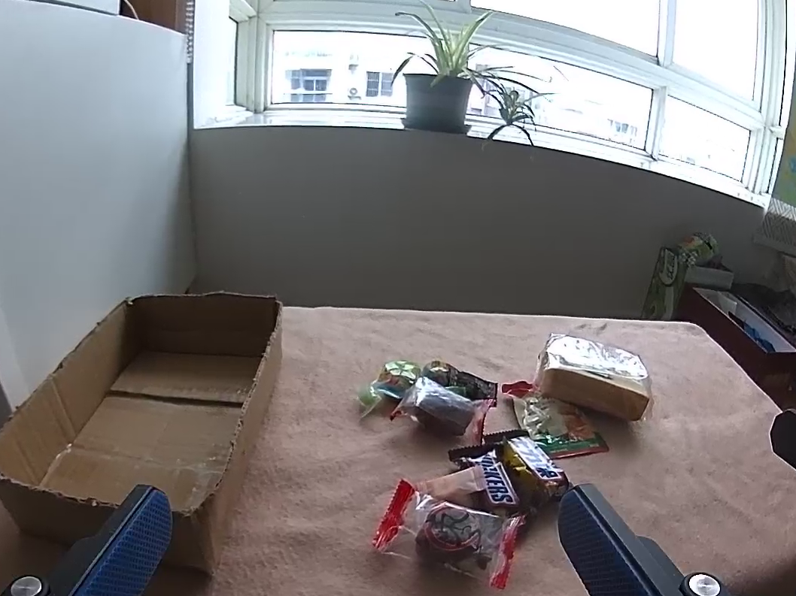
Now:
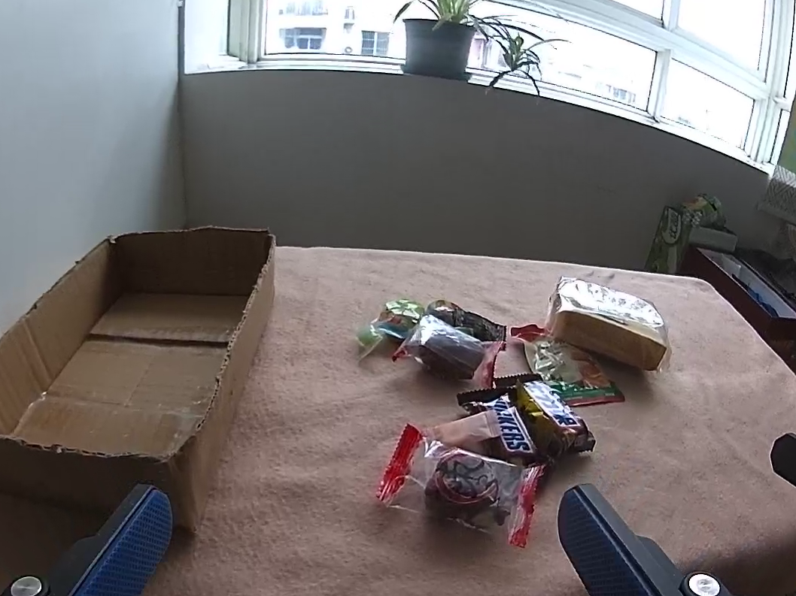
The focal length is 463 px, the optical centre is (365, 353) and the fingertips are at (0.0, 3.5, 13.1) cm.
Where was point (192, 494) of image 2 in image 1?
[210, 543]
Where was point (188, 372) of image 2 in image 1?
[203, 430]
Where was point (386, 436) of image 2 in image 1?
[383, 490]
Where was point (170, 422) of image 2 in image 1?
[188, 476]
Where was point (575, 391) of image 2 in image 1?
[561, 444]
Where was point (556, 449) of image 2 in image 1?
[537, 500]
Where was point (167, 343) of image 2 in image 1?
[183, 402]
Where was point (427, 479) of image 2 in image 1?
[418, 529]
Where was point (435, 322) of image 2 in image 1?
[429, 383]
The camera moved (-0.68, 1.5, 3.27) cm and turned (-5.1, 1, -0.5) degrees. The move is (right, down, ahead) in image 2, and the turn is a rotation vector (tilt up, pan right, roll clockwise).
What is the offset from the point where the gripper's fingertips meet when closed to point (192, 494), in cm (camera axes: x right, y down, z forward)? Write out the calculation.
Match in image 1: (210, 543)
Lens distortion: too large to triangulate
Depth ~ 20.2 cm
Right of the camera ~ -8.3 cm
Down from the camera ~ 6.7 cm
Offset = (right, down, depth) - fingertips = (-8.3, 6.7, 20.2) - (0.0, 3.5, 13.1) = (-8.3, 3.2, 7.1) cm
Is that point where the fingertips would close? no
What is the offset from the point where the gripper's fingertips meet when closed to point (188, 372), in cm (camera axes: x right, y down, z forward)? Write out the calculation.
Match in image 1: (203, 430)
Lens distortion: too large to triangulate
Depth ~ 31.7 cm
Right of the camera ~ -12.8 cm
Down from the camera ~ 1.3 cm
Offset = (right, down, depth) - fingertips = (-12.8, 1.3, 31.7) - (0.0, 3.5, 13.1) = (-12.8, -2.2, 18.6) cm
Is that point where the fingertips would close? no
